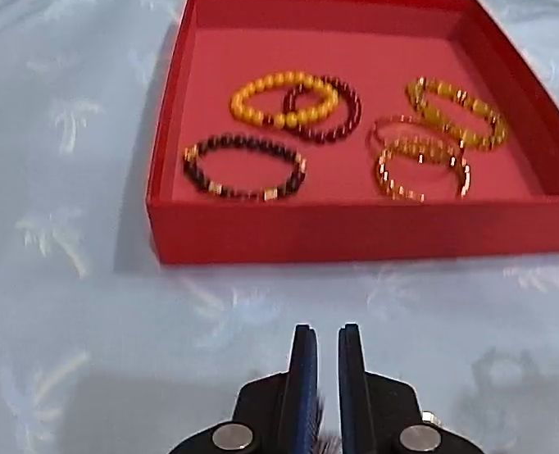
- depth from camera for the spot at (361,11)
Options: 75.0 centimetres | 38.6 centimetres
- 38.6 centimetres
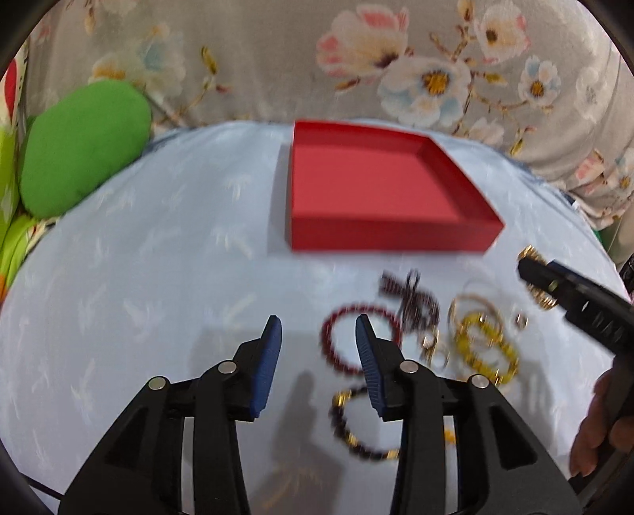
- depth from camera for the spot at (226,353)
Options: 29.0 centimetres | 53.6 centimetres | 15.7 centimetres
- 15.7 centimetres
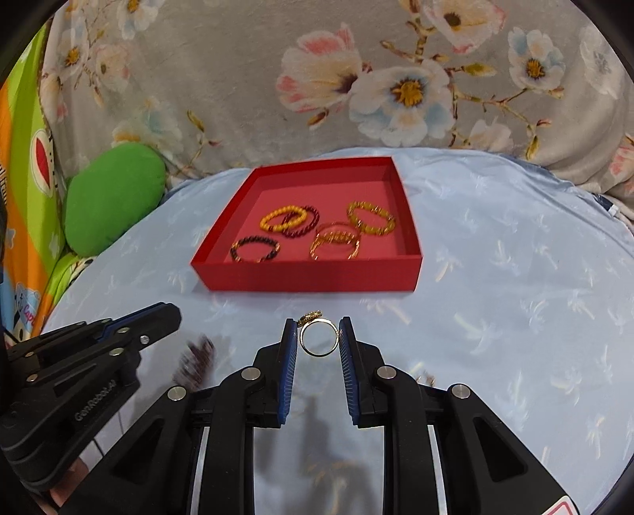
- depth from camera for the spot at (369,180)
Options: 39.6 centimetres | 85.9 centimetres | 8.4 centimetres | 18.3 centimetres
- 39.6 centimetres
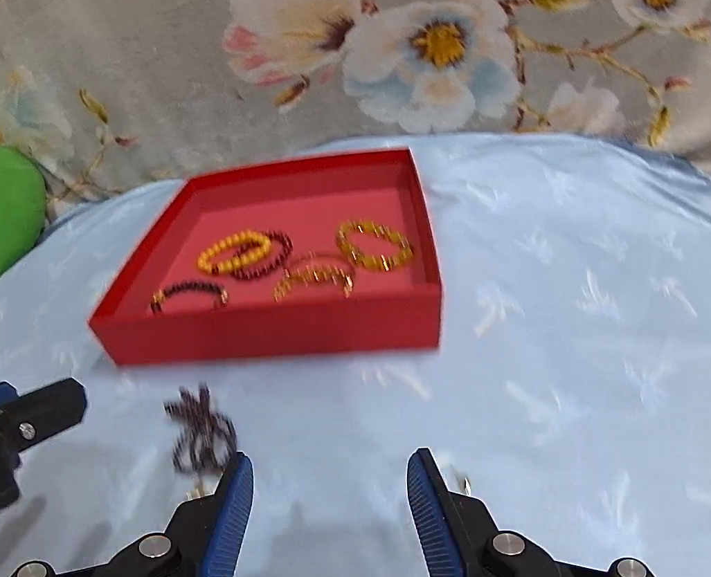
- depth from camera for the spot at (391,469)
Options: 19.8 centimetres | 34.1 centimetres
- 19.8 centimetres
